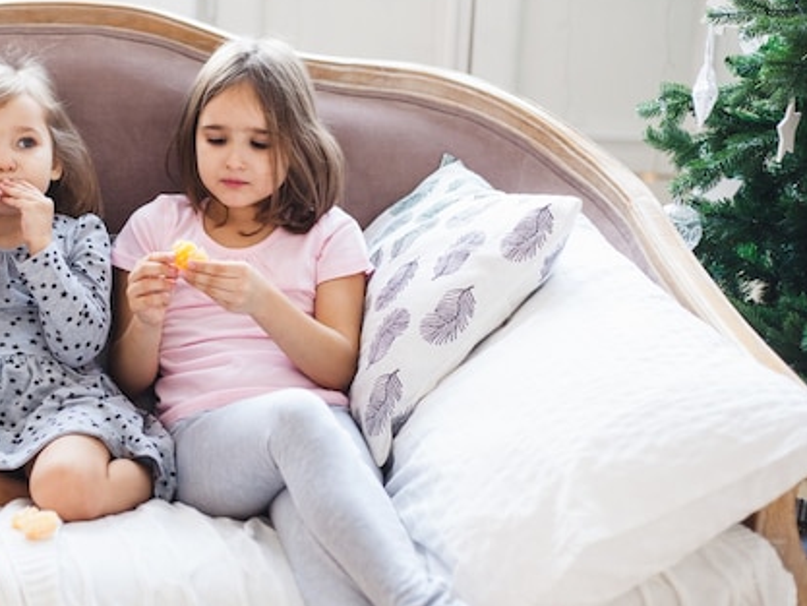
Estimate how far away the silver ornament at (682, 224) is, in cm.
216.4
